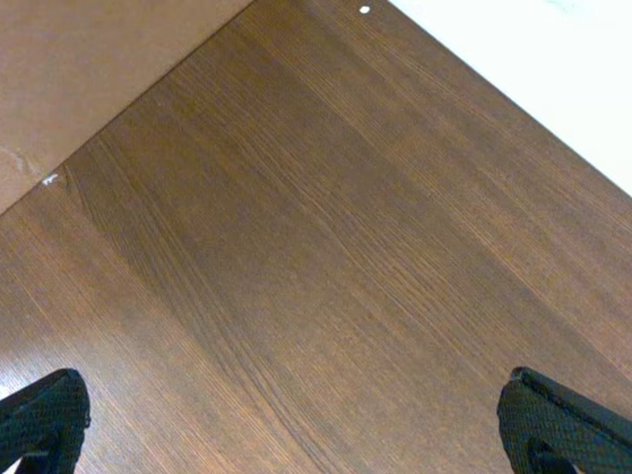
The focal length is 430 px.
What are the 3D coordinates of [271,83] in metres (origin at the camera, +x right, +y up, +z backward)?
(-0.051, 0.176, -0.489)

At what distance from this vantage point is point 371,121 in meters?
0.476

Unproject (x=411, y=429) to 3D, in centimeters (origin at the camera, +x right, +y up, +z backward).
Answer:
(8.9, -18.2, -40.3)

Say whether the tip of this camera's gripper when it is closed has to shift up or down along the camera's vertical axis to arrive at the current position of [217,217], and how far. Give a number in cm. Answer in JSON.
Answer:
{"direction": "up", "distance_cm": 5.4}

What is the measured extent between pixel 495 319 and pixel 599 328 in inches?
3.95

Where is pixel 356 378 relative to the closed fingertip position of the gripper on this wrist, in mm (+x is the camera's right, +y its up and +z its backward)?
(43, -103, -319)

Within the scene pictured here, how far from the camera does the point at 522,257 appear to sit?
43.9 centimetres

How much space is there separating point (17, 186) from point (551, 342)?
57.9 cm

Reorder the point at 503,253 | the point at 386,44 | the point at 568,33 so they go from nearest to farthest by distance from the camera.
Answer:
the point at 568,33 → the point at 503,253 → the point at 386,44

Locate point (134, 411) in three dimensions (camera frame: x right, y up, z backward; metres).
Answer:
(-0.178, -0.171, -0.410)

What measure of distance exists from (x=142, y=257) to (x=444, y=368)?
325 millimetres

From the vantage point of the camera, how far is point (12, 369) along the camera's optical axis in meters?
0.421

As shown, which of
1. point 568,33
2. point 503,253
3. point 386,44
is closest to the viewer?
point 568,33

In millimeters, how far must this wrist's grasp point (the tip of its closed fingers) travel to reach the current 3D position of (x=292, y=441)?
347

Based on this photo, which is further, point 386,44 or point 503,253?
point 386,44

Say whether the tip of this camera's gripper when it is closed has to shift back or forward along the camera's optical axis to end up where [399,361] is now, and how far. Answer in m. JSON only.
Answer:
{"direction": "forward", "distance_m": 0.323}

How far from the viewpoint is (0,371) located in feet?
1.380

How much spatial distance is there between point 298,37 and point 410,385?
403mm

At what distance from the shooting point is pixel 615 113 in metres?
0.403

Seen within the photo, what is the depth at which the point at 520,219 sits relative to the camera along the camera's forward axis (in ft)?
1.470

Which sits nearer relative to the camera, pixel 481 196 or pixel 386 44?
pixel 481 196

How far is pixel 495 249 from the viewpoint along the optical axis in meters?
0.441

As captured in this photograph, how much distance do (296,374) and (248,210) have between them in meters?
0.176

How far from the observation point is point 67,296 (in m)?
0.437

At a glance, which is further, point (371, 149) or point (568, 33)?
point (371, 149)

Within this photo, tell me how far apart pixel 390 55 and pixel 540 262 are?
0.917 ft

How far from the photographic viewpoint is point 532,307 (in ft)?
1.404
